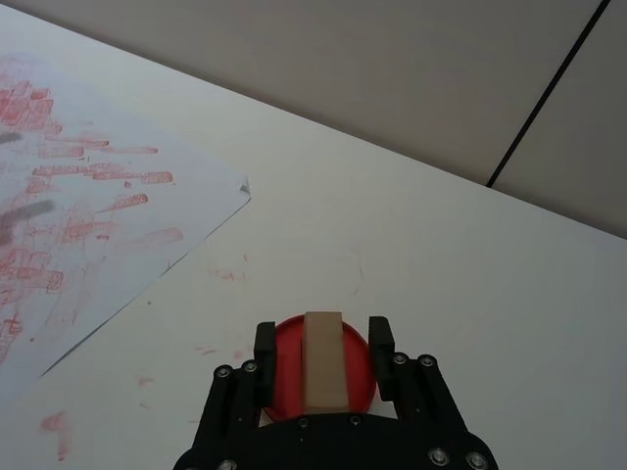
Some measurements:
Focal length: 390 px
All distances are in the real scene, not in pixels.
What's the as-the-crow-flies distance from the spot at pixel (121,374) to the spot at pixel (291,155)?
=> Roughly 0.199 metres in a straight line.
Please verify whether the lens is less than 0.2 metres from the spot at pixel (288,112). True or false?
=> false
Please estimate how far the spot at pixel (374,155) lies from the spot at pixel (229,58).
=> Best guess: 0.184 metres.
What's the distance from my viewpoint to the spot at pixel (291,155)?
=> It's about 0.316 metres away.
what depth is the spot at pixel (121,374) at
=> That's 0.197 metres.
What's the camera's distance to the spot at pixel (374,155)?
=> Looks like 0.326 metres.
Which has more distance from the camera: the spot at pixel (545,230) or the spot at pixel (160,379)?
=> The spot at pixel (545,230) is deeper.
